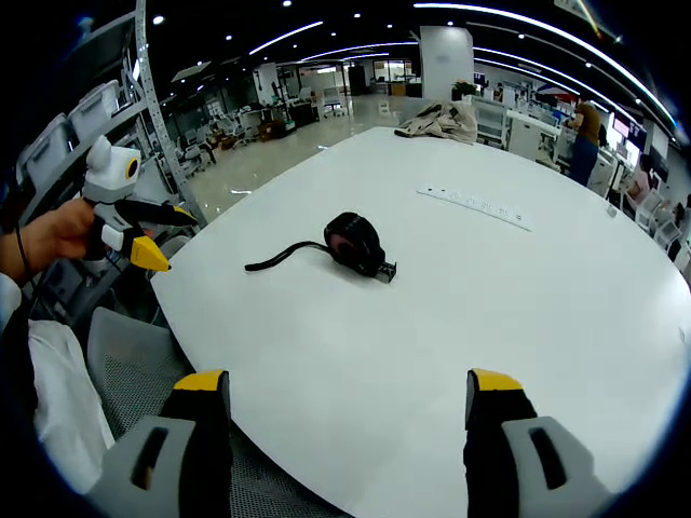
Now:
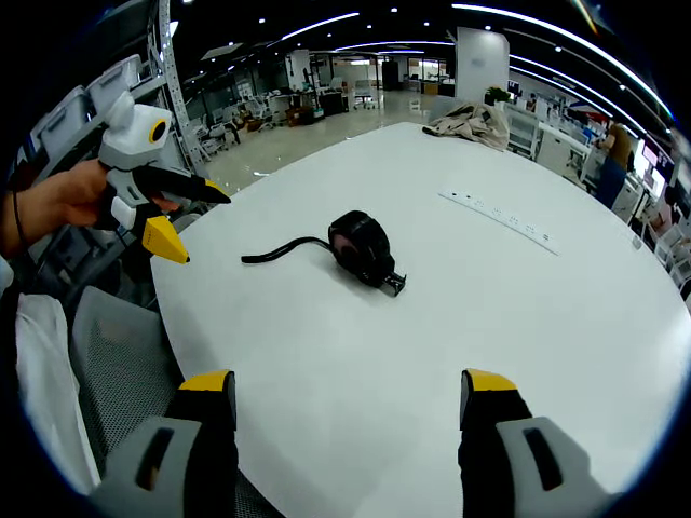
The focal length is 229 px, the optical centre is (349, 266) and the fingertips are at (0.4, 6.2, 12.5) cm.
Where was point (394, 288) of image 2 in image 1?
[388, 275]
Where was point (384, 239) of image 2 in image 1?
[374, 233]
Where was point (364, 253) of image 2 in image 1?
[359, 247]
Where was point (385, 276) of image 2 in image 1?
[379, 266]
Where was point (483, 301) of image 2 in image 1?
[467, 280]
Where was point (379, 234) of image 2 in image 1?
[370, 230]
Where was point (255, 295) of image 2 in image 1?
[261, 299]
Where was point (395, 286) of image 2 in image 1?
[388, 273]
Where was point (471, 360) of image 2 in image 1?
[466, 340]
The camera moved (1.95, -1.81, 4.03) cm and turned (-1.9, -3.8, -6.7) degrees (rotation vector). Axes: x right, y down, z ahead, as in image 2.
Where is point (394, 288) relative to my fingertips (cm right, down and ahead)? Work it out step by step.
Same point in image 1: (388, 275)
Lens distortion: small
Without the rotation = (388, 275) rotated by (1.9, 3.8, 6.7) degrees = (403, 273)
Parallax in y = 273 - 288 = -15 px
Pixels from centre = 273 - 266 = 7 px
Depth = (focal length × move down - pixels from centre × move ahead) / parallax = (229 × (-1.81) - 7 × 4.03) / (-15) = (-414.49 - 28.21) / (-15) = -442.7 / (-15) = 29.5 cm
Right of the camera = (x - centre x) × depth / focal length = (394 - 349) × 29.5 / 229 = 5.8 cm
Down from the camera = (y - centre y) × depth / focal length = (288 - 266) × 29.5 / 229 = 2.8 cm
From the fingertips = (right, down, depth) - fingertips = (5.8, 2.8, 29.5) - (0.4, 6.2, 12.5) = (5.4, -3.4, 17.0) cm
Would closing now pinch that exact spot? no
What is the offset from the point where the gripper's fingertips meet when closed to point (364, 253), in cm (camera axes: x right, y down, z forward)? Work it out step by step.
Same point in image 1: (359, 247)
Lens distortion: too large to triangulate
Depth by eye ≈ 27.0 cm
Right of the camera = (x - centre x) × depth / focal length = (364 - 349) × 27.0 / 229 = 1.8 cm
Down from the camera = (y - centre y) × depth / focal length = (253 - 266) × 27.0 / 229 = -1.5 cm
From the fingertips = (right, down, depth) - fingertips = (1.8, -1.5, 27.0) - (0.4, 6.2, 12.5) = (1.4, -7.7, 14.5) cm
Would closing now pinch that exact spot? no
